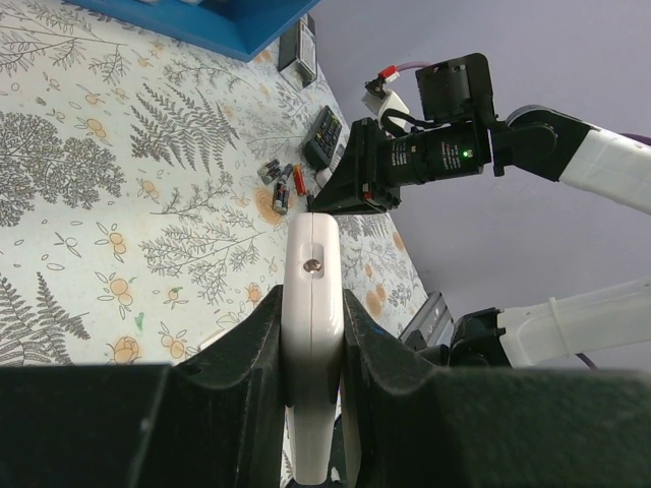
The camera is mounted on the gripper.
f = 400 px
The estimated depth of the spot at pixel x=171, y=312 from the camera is 30 cm.
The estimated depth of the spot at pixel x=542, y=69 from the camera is 66 cm.
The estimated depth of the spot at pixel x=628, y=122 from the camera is 62 cm.
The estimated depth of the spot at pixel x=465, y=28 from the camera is 70 cm.
